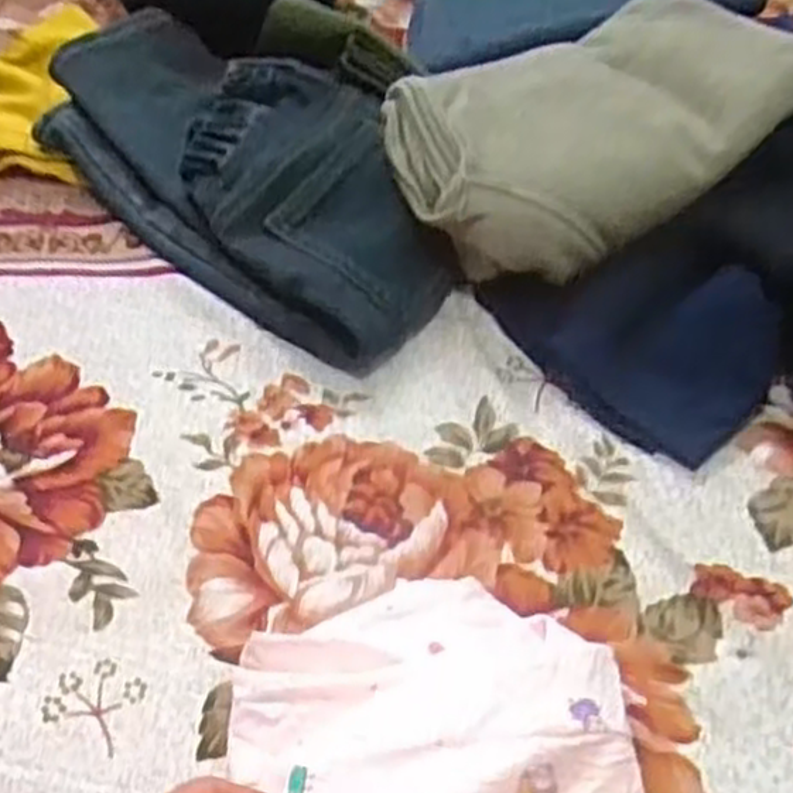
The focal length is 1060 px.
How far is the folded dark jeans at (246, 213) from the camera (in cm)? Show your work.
Opposite edges: (66, 44), (446, 299)
True size ≈ 33.6 cm
Size in pixels = √((446 − 66)² + (299 − 44)²) = 458 px
Depth = focal length × true size / size in pixels = 1060 × 33.6 / 458 = 77.8 cm
